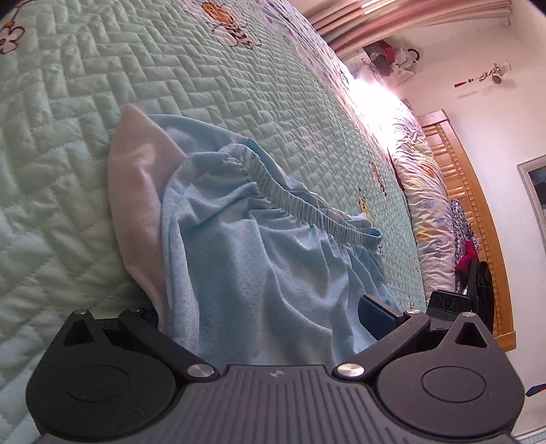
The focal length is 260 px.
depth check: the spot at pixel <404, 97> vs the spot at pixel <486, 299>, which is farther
The spot at pixel <404, 97>.
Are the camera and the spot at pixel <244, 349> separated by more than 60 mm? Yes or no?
Yes.
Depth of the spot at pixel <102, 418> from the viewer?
35 mm.
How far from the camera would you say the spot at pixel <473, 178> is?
1283 mm.
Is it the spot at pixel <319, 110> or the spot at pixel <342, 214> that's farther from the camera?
The spot at pixel <319, 110>.
